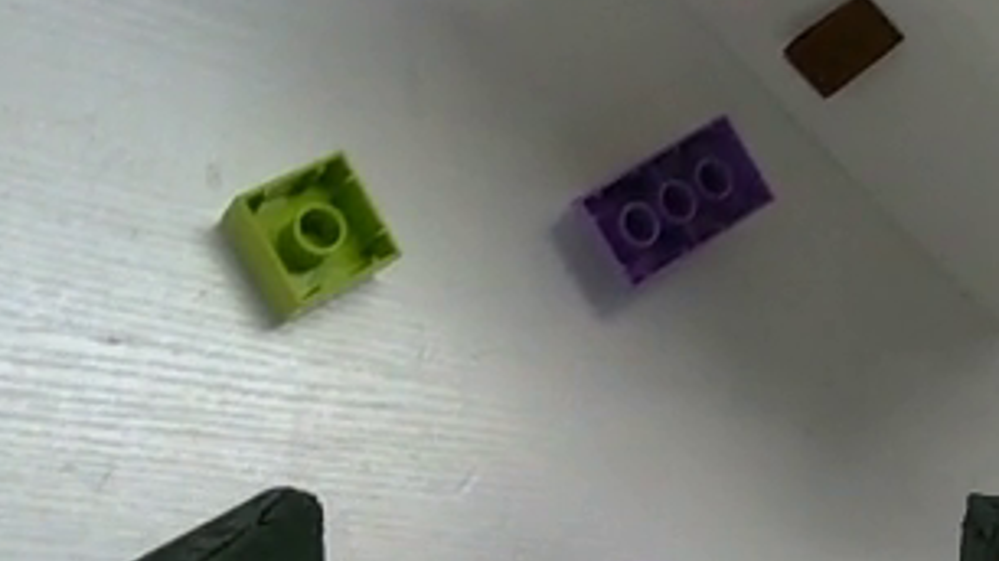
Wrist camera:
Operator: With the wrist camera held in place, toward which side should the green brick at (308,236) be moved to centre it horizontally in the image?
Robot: right
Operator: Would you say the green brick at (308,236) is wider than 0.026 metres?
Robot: yes
